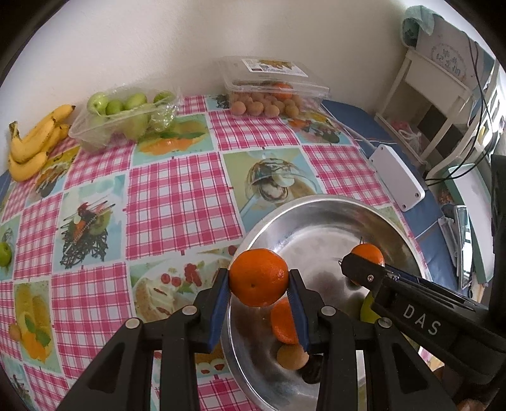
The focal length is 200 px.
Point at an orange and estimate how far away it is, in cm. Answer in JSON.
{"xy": [259, 273], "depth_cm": 10.3}
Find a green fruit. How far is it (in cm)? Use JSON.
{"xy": [138, 99], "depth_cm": 24.1}
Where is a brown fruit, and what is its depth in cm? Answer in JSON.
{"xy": [237, 109], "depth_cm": 28.8}
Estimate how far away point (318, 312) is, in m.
0.07
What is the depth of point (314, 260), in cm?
19.1
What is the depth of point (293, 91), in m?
0.25
